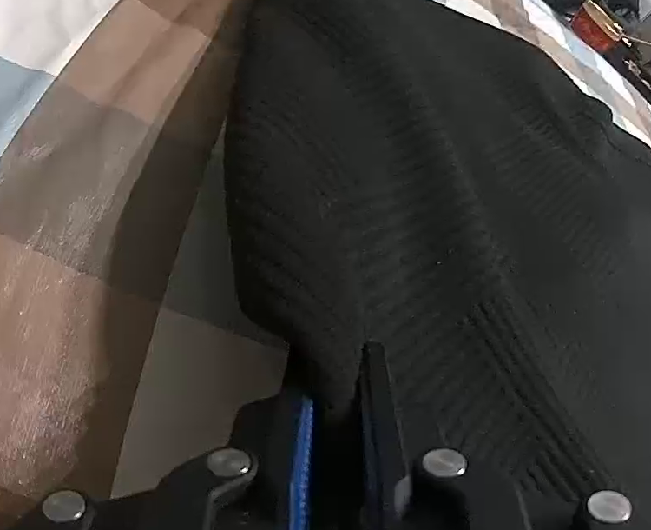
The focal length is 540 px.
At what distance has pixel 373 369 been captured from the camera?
109 mm

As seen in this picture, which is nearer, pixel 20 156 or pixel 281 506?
pixel 281 506

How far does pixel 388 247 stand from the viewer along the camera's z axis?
0.570 ft

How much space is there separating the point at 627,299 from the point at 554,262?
0.069 metres

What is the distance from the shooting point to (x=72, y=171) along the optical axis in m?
0.157

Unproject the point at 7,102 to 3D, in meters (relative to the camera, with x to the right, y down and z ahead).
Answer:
(-0.110, -0.054, 0.155)

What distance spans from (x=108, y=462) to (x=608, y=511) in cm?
11.2

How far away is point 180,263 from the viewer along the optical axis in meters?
0.160

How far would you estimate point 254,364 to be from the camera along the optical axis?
15.3 centimetres

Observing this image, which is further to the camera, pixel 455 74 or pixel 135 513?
pixel 455 74

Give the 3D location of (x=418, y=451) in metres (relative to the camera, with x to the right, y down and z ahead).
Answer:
(0.015, 0.031, 0.085)

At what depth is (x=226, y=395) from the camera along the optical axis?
145mm

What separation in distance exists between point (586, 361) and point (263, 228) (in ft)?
0.526

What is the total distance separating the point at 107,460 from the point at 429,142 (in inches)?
6.38

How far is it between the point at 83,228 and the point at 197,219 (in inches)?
1.47

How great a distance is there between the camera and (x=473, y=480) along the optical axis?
0.246 ft

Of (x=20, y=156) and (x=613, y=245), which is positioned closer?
(x=20, y=156)

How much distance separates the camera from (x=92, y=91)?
0.574 ft

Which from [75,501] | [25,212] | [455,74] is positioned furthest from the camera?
[455,74]

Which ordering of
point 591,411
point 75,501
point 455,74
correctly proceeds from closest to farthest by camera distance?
point 75,501
point 591,411
point 455,74

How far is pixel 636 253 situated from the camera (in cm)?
30.3

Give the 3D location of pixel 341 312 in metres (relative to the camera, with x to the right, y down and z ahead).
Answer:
(0.004, 0.011, 0.128)

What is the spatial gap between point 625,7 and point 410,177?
1.786 meters
